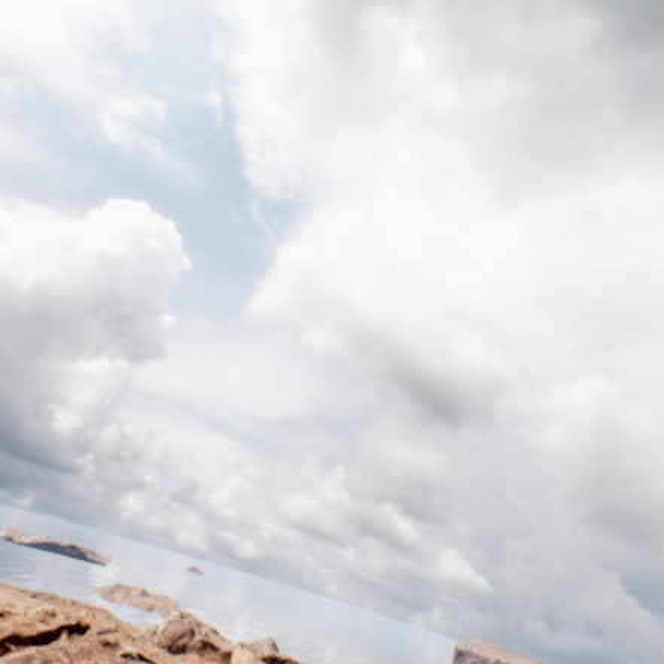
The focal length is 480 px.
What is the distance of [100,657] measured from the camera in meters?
53.6

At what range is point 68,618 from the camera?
67.6 m

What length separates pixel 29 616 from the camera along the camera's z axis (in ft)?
208

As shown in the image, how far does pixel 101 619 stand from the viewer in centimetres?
7232

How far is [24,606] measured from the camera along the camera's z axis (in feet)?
224

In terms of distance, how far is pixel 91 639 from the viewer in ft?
195

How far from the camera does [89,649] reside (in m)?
53.9

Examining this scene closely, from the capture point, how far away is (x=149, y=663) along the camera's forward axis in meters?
61.1
